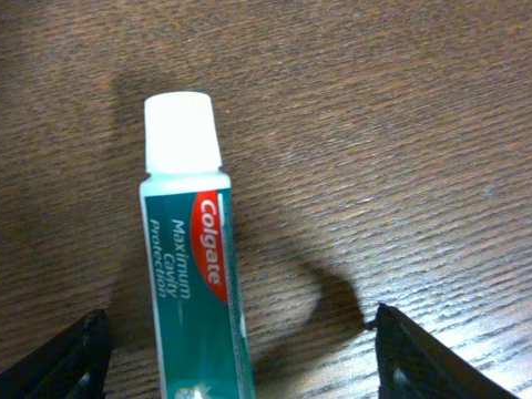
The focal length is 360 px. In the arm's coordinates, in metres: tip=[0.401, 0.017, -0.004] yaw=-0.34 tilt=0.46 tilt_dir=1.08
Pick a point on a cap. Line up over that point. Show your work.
Cap: pixel (182, 140)
Spot straight below the gripper: (228, 330)
Offset right in the image ≈ -0.012 m
Offset up in the image ≈ 0.048 m
Image right, in the arm's axes = (cos(yaw), sin(yaw)) = (cos(-0.34), sin(-0.34)) = (0.943, -0.333)
Image up, in the arm's axes = (-sin(yaw), cos(yaw)) = (0.333, 0.943)
Move = offset right * image right + offset up * image up = -0.012 * (0.943, -0.333) + 0.048 * (0.333, 0.943) = (0.005, 0.049) m
Goal = tip + move = (0.401, 0.017) + (0.005, 0.049) = (0.406, 0.066) m
Distance to move = sqrt(0.005^2 + 0.049^2) = 0.049 m
Lined up to begin with (within 0.02 m)? 0.049 >= 0.02, so no
